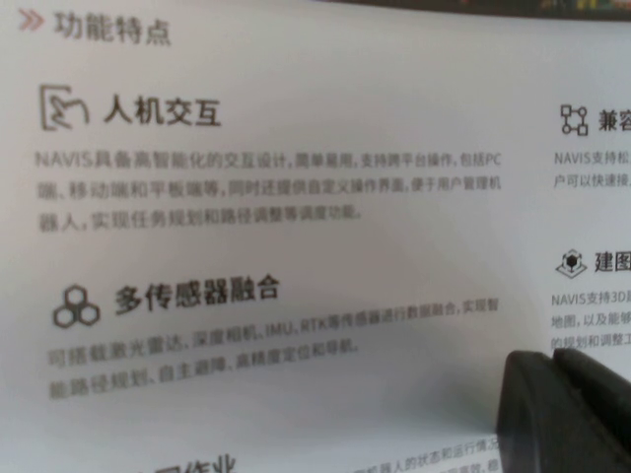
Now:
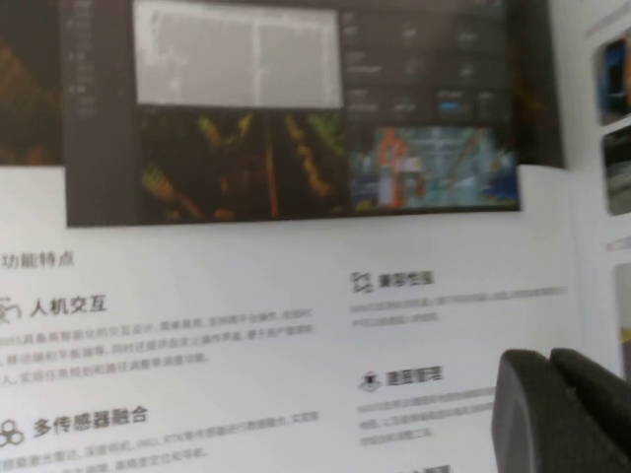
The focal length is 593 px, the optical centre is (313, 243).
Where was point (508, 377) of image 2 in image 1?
on the gripper
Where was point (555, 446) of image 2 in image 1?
on the gripper
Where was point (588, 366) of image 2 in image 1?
on the gripper
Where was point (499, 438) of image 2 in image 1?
on the gripper
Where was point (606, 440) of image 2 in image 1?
on the gripper
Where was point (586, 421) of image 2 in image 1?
on the gripper
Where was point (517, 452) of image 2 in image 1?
on the gripper
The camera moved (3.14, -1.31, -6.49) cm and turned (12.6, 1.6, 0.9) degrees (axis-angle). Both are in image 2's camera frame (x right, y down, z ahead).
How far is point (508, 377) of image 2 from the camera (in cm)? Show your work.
Match in image 1: it moves with the camera, so can't triangulate
Estimated depth: about 10.7 cm
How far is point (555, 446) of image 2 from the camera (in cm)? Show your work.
Match in image 1: it moves with the camera, so can't triangulate
Estimated depth: about 7.8 cm
